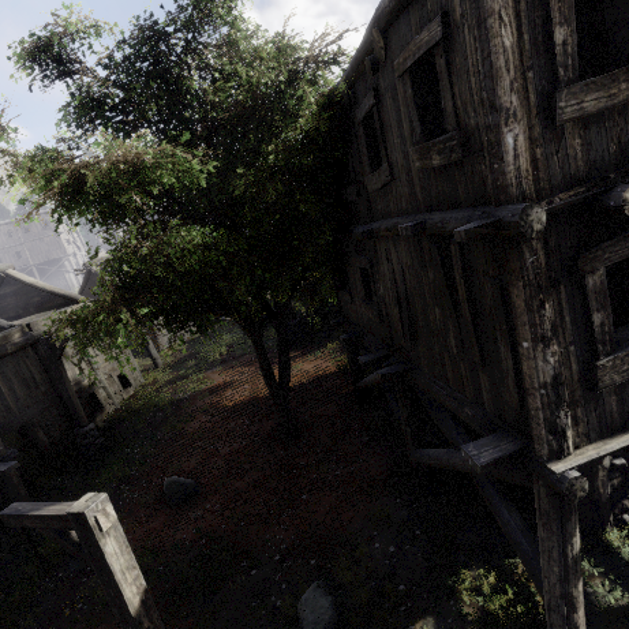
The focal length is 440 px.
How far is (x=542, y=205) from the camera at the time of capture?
14.6 ft

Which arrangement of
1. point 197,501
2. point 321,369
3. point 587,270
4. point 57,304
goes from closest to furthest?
1. point 587,270
2. point 197,501
3. point 321,369
4. point 57,304

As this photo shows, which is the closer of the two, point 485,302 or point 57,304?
point 485,302

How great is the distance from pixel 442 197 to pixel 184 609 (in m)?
9.02

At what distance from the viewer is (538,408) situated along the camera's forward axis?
485 cm

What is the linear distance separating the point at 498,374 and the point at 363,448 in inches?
287

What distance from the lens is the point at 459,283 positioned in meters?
5.75

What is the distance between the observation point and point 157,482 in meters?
13.4

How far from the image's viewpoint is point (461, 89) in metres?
4.72

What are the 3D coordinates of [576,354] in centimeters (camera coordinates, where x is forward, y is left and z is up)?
(485, -288, -44)

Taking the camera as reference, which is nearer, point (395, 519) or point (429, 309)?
point (429, 309)

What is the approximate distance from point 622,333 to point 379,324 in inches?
210

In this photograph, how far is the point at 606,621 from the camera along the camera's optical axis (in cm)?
632

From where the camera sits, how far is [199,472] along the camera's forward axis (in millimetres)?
13353

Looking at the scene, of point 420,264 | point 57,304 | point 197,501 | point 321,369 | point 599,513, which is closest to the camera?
point 420,264

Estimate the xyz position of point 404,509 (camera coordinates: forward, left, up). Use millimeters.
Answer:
(9497, -1977, -4309)

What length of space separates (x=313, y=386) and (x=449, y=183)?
12358 millimetres

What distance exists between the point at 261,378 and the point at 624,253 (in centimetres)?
1600

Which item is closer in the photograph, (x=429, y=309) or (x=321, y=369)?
(x=429, y=309)

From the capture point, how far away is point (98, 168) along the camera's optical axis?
21.7 feet

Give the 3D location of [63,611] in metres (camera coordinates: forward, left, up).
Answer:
(9.37, 5.60, -6.64)

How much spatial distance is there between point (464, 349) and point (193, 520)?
29.0 ft

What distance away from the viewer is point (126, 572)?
14.6 feet
